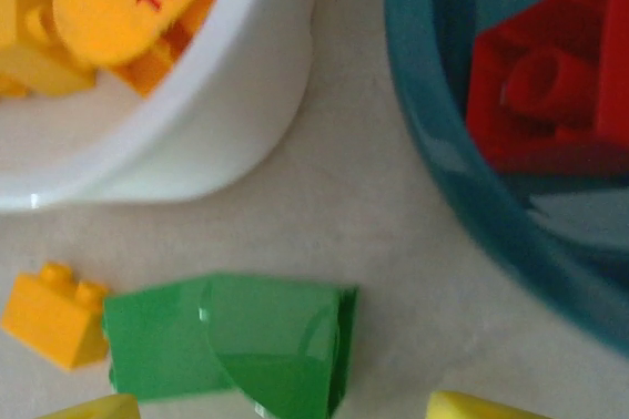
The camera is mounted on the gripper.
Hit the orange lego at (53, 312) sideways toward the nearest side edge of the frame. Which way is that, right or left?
left

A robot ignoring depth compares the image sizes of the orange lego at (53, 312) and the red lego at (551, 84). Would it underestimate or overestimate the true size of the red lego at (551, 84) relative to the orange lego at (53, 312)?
overestimate

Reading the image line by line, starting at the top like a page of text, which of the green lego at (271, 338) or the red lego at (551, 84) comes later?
the green lego

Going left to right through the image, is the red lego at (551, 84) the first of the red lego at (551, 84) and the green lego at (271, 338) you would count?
no

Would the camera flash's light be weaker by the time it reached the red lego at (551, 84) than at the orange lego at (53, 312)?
no

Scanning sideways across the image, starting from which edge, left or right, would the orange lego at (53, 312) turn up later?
right

